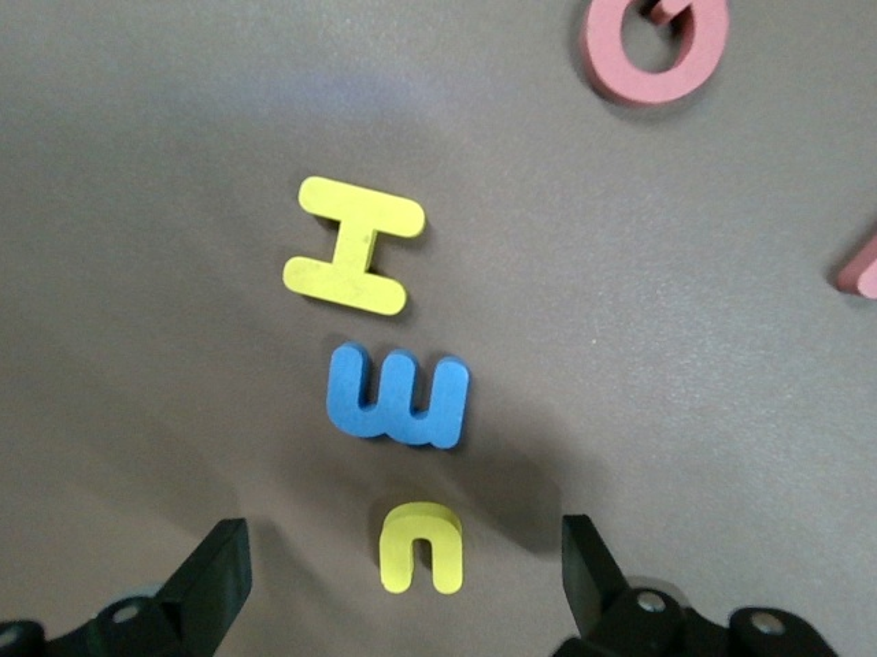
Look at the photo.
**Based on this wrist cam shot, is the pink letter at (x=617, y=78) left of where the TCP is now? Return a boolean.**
False

